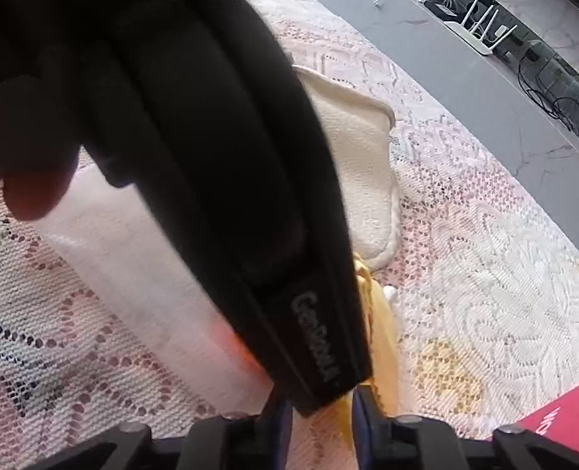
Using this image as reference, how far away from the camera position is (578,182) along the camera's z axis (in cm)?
135.0

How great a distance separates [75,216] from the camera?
189mm

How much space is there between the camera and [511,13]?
1.525m

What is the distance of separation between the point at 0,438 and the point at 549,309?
36.2 centimetres

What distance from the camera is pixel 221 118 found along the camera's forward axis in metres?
0.047

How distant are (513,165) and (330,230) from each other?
64.48 inches

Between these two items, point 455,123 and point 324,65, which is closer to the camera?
point 324,65

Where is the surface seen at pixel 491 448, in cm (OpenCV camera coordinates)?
(4.1, 4.3, 8.3)

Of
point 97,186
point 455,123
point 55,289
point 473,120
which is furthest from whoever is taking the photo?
point 473,120

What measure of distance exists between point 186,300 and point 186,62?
15.2cm

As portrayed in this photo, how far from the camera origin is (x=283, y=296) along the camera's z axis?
0.061m

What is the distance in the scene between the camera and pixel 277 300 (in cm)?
6.1

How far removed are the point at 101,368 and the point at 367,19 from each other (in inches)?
70.50

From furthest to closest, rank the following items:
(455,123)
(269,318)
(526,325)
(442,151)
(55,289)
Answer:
(455,123)
(442,151)
(526,325)
(55,289)
(269,318)

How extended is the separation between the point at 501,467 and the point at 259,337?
54 millimetres

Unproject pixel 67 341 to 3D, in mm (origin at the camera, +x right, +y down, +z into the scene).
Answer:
(-80, 36, 153)

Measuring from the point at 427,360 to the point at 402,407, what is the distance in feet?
0.123

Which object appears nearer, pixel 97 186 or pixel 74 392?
pixel 74 392

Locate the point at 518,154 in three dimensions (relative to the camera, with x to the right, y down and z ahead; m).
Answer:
(0.769, -0.289, 1.466)

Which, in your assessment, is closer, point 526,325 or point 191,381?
point 191,381

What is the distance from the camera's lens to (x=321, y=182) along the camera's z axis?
5.4 centimetres

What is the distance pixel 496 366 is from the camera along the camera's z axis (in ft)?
0.827

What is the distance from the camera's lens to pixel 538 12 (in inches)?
57.56
